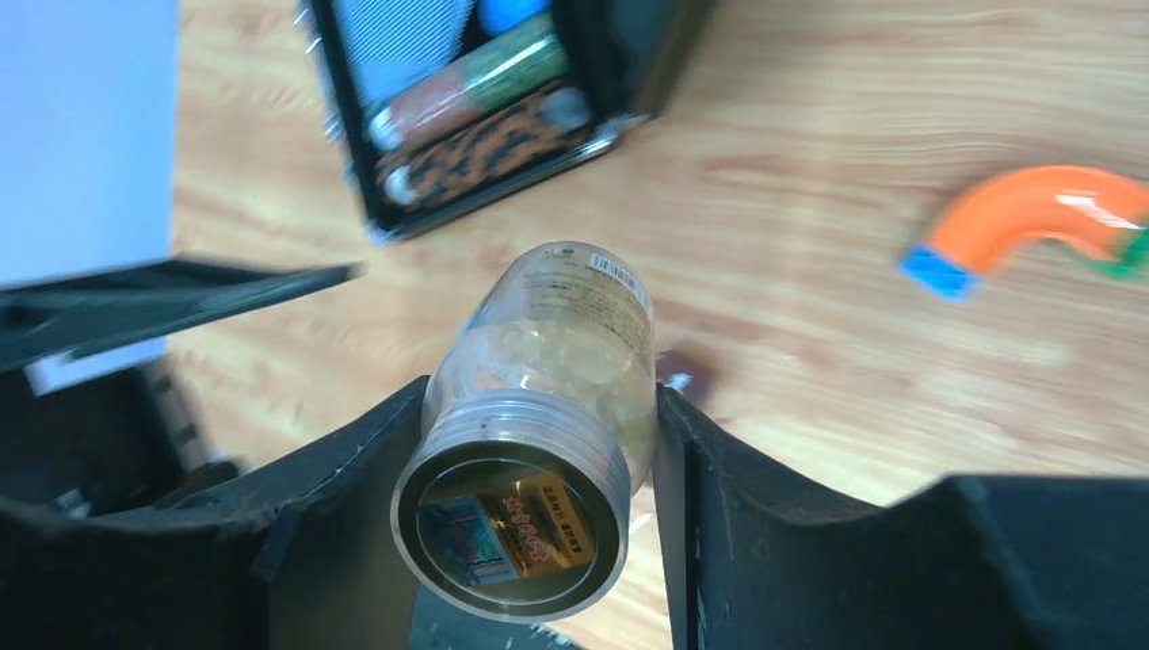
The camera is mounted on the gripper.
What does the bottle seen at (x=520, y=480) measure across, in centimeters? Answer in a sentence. Measured across, the bottle seen at (x=520, y=480) comes to 4.8 centimeters.
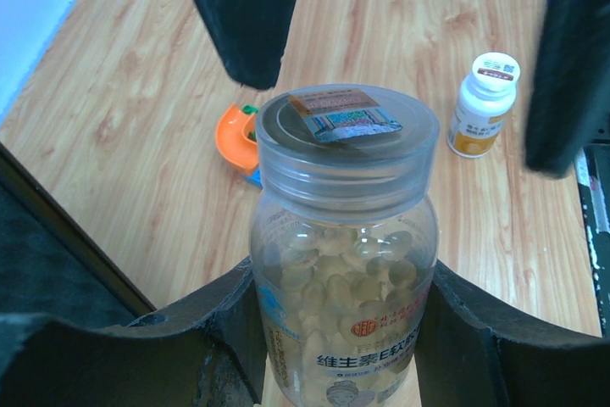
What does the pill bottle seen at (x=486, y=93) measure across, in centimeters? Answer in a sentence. Measured across, the pill bottle seen at (x=486, y=93) comes to 4.7 centimeters.
